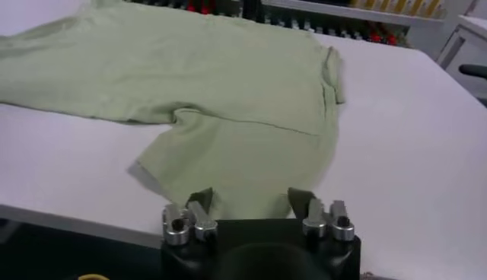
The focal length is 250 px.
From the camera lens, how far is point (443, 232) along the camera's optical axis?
10.70 inches

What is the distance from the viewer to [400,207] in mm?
288

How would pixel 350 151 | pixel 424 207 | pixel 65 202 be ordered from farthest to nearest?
1. pixel 350 151
2. pixel 424 207
3. pixel 65 202

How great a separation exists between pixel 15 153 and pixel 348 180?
378mm

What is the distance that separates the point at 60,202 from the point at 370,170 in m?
0.350

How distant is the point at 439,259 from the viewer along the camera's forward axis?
0.250m

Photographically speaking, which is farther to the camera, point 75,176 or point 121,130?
point 121,130

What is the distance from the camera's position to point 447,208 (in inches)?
11.61

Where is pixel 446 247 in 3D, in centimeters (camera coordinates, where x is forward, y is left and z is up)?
(26.0, -20.9, -10.9)

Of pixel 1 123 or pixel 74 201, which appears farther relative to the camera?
pixel 1 123

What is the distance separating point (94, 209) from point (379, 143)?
36.3 centimetres

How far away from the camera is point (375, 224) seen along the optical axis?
0.267 m

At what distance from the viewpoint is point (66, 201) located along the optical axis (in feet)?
0.798

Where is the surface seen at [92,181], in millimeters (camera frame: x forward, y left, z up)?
(261, 161, -40)

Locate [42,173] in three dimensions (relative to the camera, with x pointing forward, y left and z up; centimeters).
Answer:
(26.0, 21.3, -3.1)

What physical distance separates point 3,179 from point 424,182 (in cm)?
47.5

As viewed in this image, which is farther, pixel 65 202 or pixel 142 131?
pixel 142 131

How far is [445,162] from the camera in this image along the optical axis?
1.152 ft

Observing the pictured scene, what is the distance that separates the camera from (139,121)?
1.091 feet

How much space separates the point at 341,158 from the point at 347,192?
55 mm

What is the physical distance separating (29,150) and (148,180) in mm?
140

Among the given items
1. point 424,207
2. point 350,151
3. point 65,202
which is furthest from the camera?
point 350,151

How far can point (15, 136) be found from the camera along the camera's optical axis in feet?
0.945
